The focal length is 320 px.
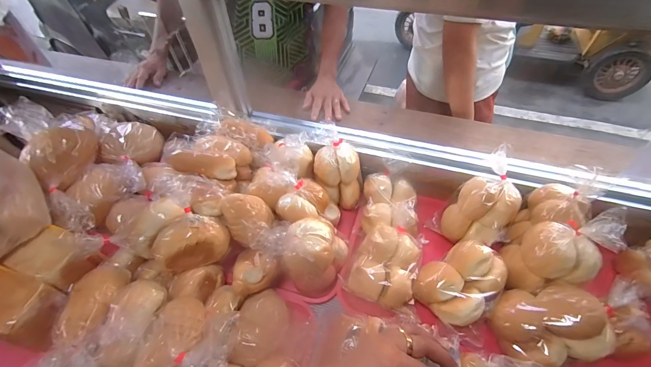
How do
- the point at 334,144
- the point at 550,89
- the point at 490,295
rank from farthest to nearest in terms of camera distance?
the point at 550,89, the point at 334,144, the point at 490,295

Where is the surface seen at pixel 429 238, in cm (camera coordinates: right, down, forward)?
(22.3, 11.8, 68.2)

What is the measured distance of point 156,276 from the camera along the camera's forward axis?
1.884ft

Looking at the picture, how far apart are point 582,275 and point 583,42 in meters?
2.236

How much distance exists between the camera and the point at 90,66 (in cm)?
114.2

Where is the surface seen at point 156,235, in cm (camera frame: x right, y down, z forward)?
(-29.2, 9.0, 54.8)

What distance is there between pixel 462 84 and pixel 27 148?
1.054m

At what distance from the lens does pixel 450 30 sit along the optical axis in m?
0.861

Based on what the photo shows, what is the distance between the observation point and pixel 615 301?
498mm

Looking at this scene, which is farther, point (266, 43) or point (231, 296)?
point (266, 43)

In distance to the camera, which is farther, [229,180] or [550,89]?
[550,89]

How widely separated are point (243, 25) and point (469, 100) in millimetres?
695

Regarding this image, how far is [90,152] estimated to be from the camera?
67.8cm

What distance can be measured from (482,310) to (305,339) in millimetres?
300

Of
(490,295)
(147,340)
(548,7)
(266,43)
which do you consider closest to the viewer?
(147,340)

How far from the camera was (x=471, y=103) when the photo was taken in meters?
0.946

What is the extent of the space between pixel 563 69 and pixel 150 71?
7.791 feet

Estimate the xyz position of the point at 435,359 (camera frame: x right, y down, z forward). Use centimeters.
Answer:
(11.1, 17.9, 32.3)

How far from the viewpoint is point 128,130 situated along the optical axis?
736mm

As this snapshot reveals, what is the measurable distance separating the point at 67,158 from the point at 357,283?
63.0 centimetres

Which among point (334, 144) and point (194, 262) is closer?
point (194, 262)

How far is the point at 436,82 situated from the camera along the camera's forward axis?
0.980m

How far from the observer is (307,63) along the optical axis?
3.431 ft
